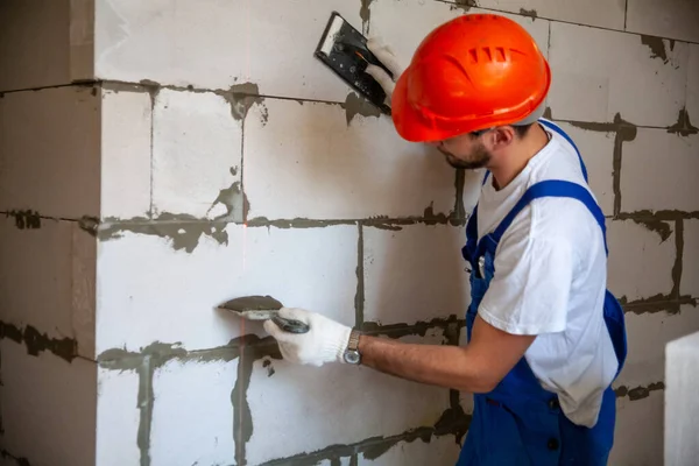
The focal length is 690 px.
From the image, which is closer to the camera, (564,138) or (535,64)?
(535,64)

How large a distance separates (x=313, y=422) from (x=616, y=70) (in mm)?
1778

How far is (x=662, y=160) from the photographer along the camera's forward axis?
2.87 meters

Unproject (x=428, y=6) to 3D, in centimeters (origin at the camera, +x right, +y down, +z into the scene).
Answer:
(26, -74, 226)

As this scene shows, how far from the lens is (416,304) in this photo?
233 cm

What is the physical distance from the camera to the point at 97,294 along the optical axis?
1759 mm

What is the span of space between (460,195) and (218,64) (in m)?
0.96

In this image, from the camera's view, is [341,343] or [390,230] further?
[390,230]

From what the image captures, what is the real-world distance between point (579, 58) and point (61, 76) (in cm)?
182

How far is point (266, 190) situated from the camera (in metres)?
2.01

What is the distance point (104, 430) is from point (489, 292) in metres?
1.05

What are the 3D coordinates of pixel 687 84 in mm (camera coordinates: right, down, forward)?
(1427, -626, 2916)

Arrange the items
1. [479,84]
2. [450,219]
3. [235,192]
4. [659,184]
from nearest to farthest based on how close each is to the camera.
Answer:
[479,84], [235,192], [450,219], [659,184]

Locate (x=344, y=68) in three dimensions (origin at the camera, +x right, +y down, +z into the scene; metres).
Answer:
(-0.02, -0.50, 2.10)

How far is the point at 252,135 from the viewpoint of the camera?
1971 mm

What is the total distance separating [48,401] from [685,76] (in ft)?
8.90

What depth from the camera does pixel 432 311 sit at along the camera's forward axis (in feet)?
7.79

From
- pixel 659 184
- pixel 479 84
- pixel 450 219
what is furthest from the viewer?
pixel 659 184

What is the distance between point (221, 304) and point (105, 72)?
27.1 inches

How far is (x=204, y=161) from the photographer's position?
1.90 meters

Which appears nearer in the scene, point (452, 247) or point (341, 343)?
point (341, 343)

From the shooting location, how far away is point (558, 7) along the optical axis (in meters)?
2.55

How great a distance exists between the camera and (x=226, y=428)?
2006mm
